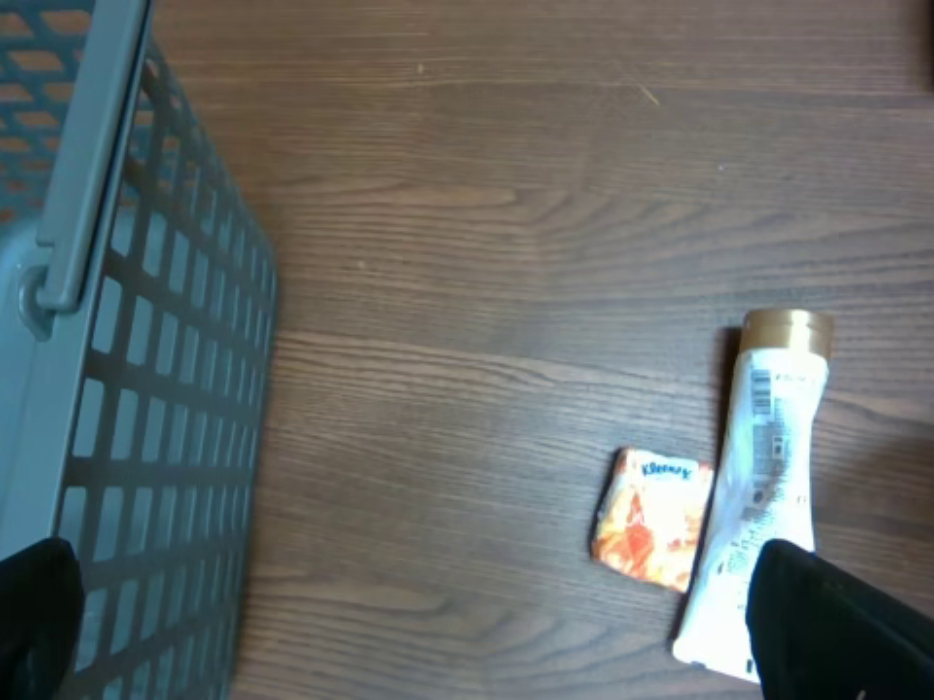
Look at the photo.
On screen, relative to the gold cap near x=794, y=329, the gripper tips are lower.
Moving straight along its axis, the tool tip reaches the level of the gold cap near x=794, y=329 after 25.5 cm.
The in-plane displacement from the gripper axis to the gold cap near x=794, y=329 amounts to 22.1 cm to the right and 7.3 cm down.
